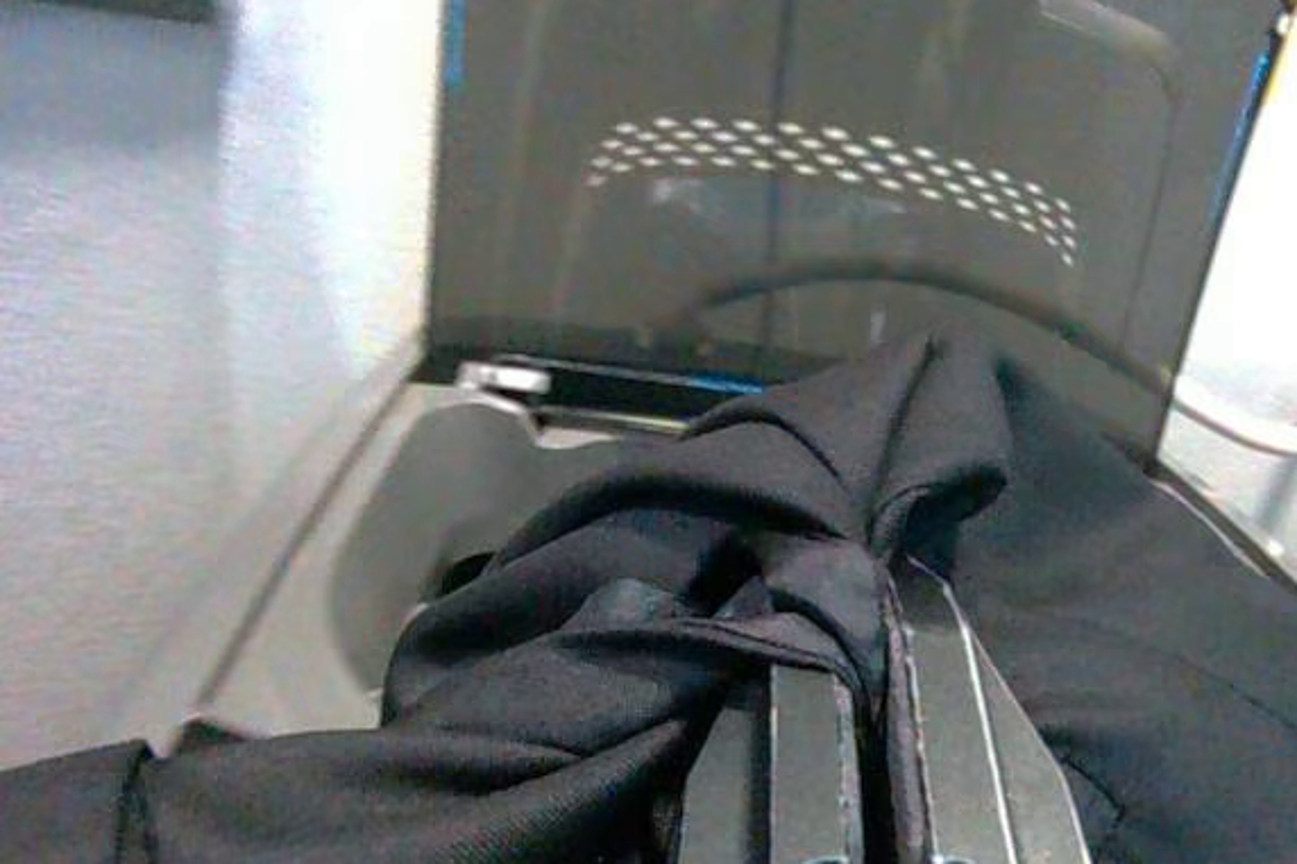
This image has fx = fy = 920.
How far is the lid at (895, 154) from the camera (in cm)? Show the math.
Physical span ≈ 41.8 cm
Edge pixels: (446, 94), (1225, 198)
Span in pixels = sqrt((1225 - 446)^2 + (198 - 94)^2) = 786 px
Distance from the camera = focal length * physical span / span in pixels = 920 * 41.8 / 786 = 48.9 cm
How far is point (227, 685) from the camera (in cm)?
25.6
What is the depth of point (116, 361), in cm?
49.4
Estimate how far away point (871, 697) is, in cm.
8.3
